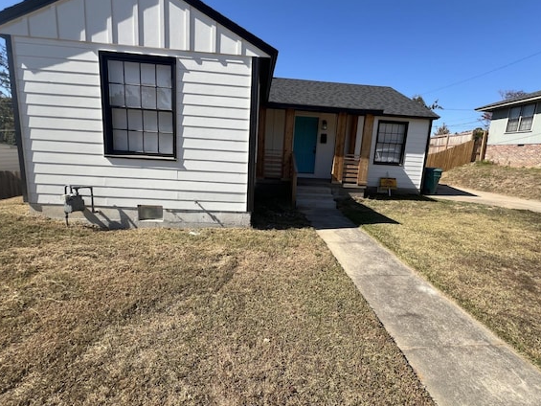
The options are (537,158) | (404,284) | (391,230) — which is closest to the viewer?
(404,284)

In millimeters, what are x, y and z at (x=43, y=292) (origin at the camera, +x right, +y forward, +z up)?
(-2320, 2939, -911)

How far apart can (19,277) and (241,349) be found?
2.76 m

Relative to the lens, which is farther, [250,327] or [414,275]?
[414,275]

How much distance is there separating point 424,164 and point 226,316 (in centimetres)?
1041

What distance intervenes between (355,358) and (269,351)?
2.22 feet

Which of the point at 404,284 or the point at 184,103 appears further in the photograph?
the point at 184,103

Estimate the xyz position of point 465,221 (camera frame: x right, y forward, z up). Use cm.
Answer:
(487, 680, -46)

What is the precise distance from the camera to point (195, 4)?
14.7ft

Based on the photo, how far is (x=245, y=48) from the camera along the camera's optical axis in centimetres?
474

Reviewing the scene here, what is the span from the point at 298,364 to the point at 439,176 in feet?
37.5

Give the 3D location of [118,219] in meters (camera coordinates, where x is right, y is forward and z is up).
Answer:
(-2.78, 5.17, -0.30)

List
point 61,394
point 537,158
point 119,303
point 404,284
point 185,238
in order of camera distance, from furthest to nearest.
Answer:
1. point 537,158
2. point 185,238
3. point 404,284
4. point 119,303
5. point 61,394

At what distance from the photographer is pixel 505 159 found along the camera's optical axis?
15662 mm

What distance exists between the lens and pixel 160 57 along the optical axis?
15.2 feet

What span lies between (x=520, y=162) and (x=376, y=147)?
35.5ft

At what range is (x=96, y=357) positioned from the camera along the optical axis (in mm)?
2123

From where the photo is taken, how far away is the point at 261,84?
21.4ft

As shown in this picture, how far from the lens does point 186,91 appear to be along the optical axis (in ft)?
15.8

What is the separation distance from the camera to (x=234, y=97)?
4903 mm

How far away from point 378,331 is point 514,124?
19390 millimetres

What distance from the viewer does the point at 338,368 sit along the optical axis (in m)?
2.09

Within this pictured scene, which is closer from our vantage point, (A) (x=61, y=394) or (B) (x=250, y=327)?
(A) (x=61, y=394)
